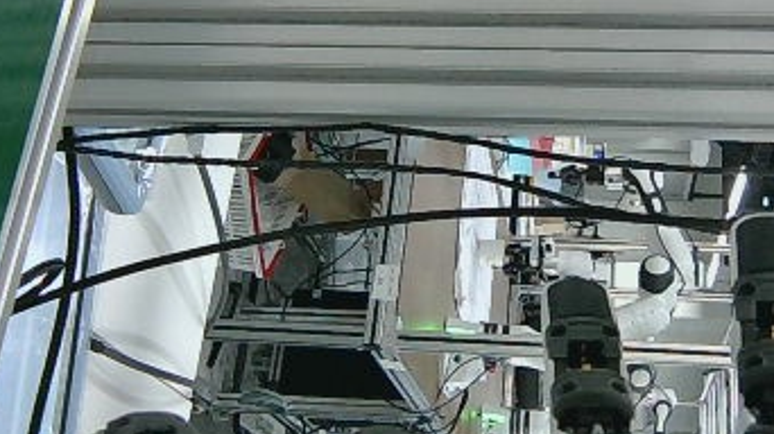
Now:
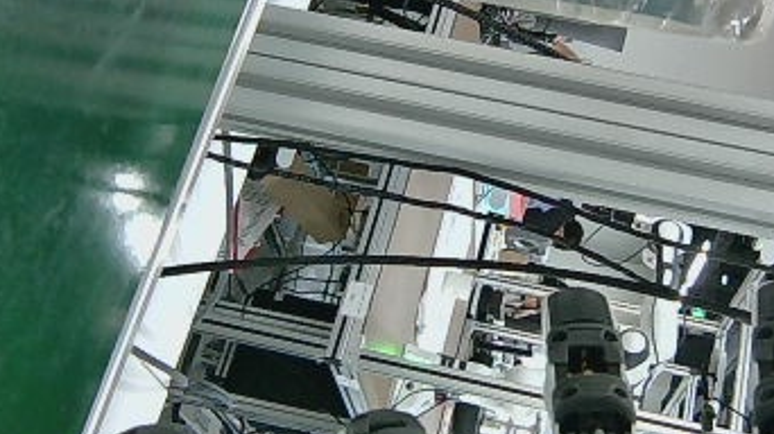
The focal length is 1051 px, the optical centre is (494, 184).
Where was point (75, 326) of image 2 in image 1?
out of view
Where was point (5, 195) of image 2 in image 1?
out of view
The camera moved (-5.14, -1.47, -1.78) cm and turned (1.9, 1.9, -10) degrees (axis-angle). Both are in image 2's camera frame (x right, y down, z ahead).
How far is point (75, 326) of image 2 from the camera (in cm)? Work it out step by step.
Same point in image 1: out of view, so can't triangulate
Depth by eye ~ 27.0 cm
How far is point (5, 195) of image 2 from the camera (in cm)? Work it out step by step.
Same point in image 1: out of view, so can't triangulate
Depth by eye ~ 22.4 cm
